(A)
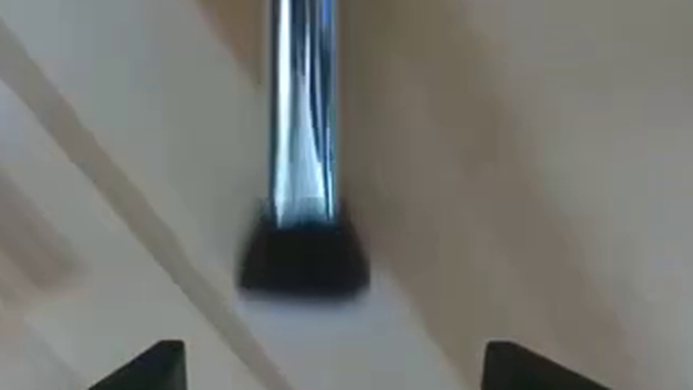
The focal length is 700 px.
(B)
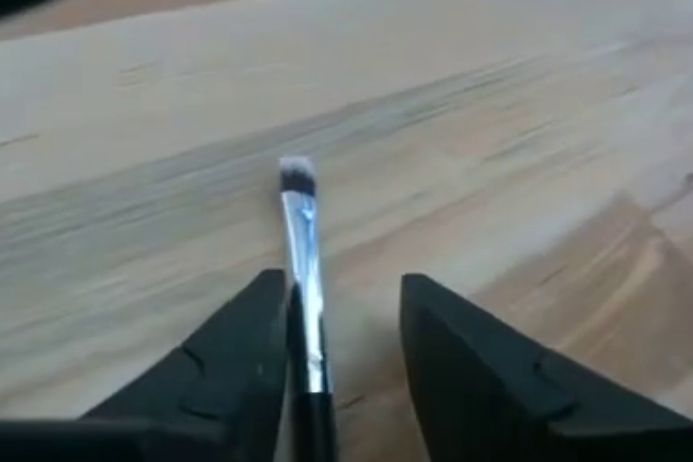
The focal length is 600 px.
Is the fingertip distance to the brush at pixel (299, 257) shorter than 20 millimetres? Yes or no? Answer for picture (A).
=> No.
